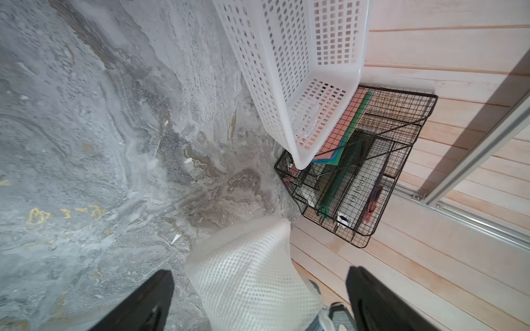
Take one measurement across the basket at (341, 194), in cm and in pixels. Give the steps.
Actual size ≈ 50.8 cm
Edge pixels: (313, 221), (378, 87)
Apparent size = √((378 - 313)² + (221 - 87)²) = 149 px
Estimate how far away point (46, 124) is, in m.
0.157
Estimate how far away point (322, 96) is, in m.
0.396
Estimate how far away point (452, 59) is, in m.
0.348
